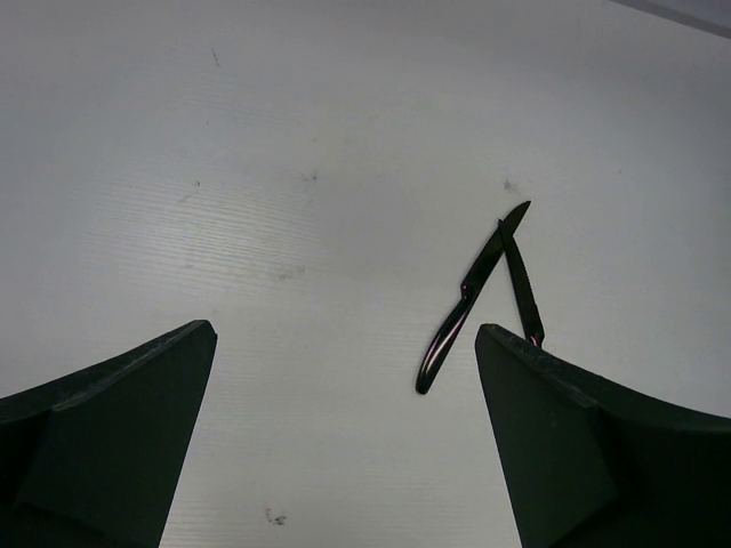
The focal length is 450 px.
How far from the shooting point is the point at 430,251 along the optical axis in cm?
39.8

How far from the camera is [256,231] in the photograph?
1.187 ft

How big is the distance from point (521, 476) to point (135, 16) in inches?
17.14

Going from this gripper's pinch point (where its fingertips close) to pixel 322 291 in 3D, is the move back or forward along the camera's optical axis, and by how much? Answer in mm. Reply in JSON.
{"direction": "forward", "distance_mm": 218}

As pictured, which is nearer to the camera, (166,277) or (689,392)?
(166,277)

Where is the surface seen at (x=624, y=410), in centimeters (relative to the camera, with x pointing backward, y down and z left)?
(-7.5, 2.2, -4.5)

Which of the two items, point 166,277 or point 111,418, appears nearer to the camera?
point 111,418

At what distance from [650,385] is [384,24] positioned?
43.9 cm

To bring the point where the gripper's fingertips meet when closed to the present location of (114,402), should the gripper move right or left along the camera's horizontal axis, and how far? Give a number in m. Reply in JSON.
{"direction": "left", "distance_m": 0.045}

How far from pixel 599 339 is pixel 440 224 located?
194 mm

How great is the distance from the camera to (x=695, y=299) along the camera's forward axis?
1.544 ft

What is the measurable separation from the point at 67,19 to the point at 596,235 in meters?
0.510

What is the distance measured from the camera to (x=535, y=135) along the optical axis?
452 millimetres

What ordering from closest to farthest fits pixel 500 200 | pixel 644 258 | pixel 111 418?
pixel 111 418 < pixel 500 200 < pixel 644 258

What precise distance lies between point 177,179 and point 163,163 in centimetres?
1.7

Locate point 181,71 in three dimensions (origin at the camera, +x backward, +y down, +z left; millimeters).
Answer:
(-368, -175, 150)

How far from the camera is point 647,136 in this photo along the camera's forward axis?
0.492 meters

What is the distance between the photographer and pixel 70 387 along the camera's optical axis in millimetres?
88

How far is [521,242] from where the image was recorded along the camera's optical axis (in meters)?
0.425

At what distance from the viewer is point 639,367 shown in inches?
17.19

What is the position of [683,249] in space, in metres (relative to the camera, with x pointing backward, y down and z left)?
(-0.478, -0.035, -0.349)

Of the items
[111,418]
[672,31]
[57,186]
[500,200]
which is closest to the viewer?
[111,418]

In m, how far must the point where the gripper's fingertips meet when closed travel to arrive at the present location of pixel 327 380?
0.216

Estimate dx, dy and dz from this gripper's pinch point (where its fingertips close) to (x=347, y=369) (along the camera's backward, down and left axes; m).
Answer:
(-0.212, 0.054, 0.006)

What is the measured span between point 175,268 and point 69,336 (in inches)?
3.38

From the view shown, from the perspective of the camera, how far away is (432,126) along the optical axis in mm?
422
